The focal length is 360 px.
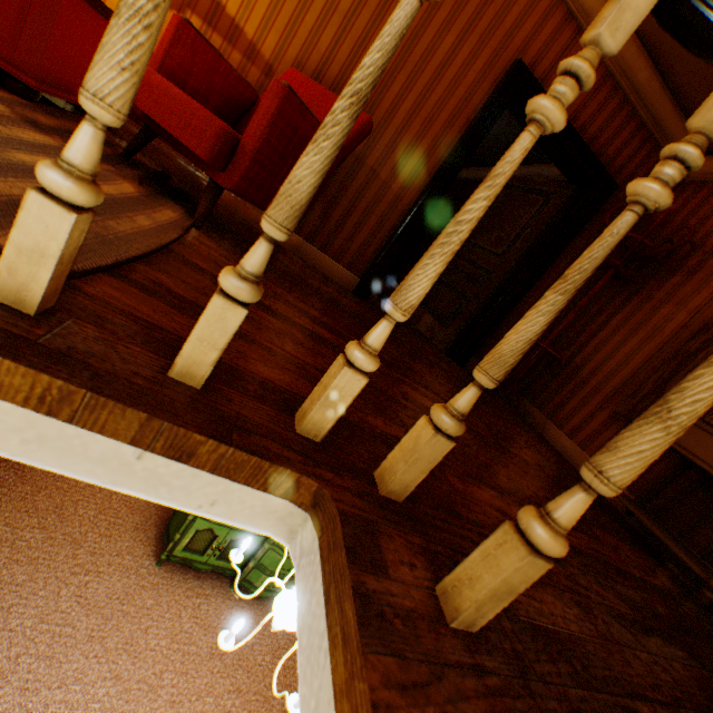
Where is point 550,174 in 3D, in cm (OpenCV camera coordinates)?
(312, -293, 573)

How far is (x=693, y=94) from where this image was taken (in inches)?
125

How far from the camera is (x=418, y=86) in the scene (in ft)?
9.94

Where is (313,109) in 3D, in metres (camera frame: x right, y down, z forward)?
(-0.30, -1.75, 2.53)

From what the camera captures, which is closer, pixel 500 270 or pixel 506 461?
pixel 506 461

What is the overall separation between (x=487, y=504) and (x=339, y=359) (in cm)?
87

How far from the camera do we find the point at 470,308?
4.27 m

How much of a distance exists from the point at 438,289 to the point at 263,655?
185 inches

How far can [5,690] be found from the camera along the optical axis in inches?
101

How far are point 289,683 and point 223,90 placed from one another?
534 centimetres

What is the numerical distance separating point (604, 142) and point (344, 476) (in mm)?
4328

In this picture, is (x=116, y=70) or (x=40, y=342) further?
(x=40, y=342)

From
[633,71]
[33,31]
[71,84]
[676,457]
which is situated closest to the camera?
[33,31]

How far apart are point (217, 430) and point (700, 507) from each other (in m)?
3.39

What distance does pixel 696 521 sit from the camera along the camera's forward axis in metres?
2.51

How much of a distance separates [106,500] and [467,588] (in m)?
4.70

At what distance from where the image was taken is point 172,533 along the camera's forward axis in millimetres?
3914

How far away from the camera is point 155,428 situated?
696 mm

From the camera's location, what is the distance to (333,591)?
68cm

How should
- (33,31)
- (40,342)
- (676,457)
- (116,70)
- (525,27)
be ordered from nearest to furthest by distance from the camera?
(116,70) → (40,342) → (33,31) → (676,457) → (525,27)

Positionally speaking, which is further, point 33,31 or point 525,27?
point 525,27

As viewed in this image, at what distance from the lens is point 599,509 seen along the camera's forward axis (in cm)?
251

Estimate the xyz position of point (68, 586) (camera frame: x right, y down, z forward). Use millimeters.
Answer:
(-2629, 2100, 3254)
